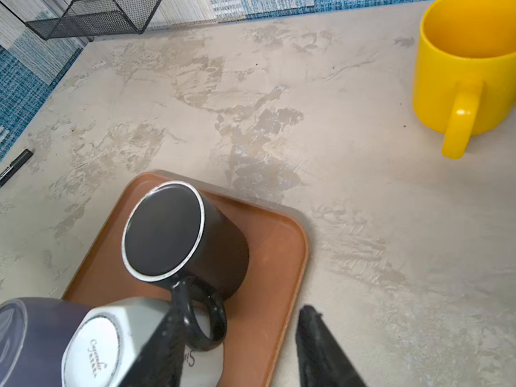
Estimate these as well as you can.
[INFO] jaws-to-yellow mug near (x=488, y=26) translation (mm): right by 219, up by 74 and forward by 209
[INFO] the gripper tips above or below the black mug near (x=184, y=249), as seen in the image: below
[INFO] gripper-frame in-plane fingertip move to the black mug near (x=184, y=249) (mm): left by 40 and down by 65
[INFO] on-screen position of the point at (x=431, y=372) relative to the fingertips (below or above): below
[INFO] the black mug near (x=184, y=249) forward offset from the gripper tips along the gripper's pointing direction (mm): 104
